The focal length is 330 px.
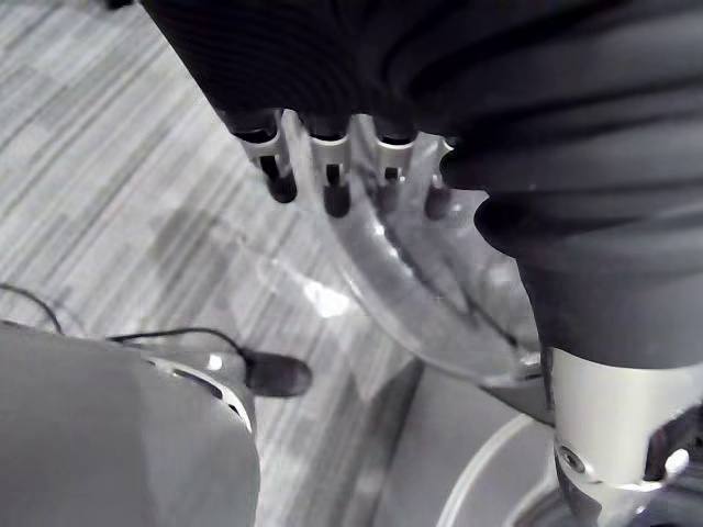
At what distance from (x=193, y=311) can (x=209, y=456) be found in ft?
1.370

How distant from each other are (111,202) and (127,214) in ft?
0.102

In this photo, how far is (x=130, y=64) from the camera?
59.7 cm

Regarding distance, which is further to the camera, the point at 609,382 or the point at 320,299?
the point at 320,299

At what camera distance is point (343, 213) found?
7.34 inches

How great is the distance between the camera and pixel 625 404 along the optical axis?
0.068 metres

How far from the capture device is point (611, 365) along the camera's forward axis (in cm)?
6.3

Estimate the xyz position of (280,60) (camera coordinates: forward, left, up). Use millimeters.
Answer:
(75, 18, 48)

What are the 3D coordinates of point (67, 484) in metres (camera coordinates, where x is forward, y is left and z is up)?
(0.100, 0.089, -0.064)

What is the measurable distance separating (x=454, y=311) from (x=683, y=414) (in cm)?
14.5

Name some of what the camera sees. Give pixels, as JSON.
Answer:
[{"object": "glass door", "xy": [417, 286]}]

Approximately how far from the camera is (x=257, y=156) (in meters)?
0.134

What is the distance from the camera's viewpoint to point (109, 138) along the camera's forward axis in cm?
55.9

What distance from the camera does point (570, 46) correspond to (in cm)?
4.1

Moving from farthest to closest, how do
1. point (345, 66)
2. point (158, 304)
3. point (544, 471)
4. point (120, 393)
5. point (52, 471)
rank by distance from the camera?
point (158, 304), point (544, 471), point (120, 393), point (52, 471), point (345, 66)

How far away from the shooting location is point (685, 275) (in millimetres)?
47

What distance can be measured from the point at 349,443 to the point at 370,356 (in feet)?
0.480

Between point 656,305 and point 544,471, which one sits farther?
point 544,471
